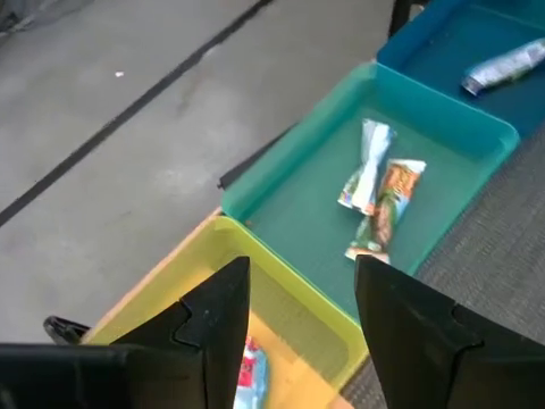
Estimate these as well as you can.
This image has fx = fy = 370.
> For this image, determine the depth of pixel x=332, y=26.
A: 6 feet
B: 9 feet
A: 6 feet
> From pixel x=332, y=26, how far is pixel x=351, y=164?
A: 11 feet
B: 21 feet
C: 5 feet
C: 5 feet
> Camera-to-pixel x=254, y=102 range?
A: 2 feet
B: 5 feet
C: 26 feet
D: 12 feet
B: 5 feet
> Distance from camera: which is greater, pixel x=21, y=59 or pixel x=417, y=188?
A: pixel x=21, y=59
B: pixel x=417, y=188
A: pixel x=21, y=59
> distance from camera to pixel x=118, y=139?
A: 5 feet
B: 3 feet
A: 5 feet
